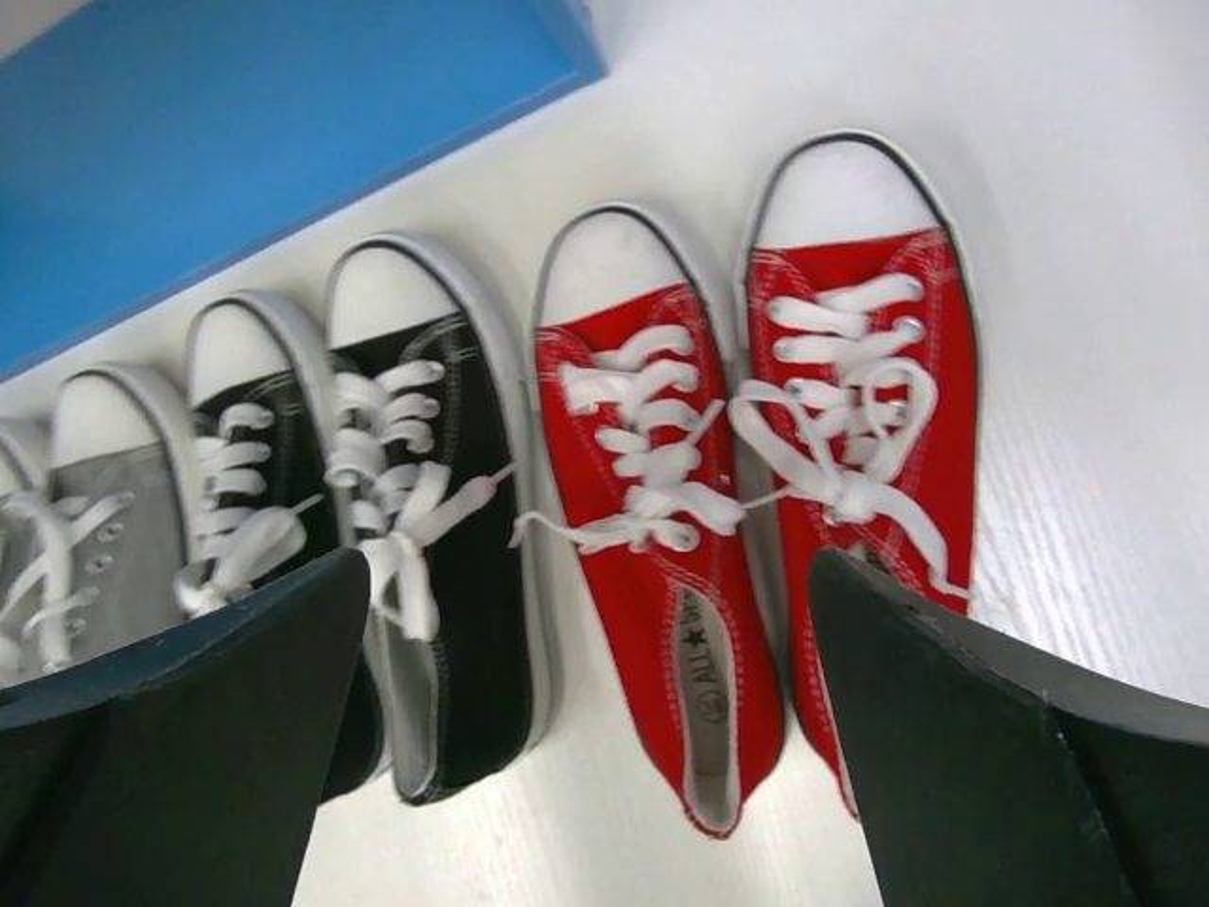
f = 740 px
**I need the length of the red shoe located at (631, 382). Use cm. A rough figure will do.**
around 23 centimetres

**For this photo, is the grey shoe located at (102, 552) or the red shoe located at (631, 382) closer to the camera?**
the red shoe

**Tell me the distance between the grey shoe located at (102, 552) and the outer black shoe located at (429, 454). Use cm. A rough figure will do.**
around 19 centimetres

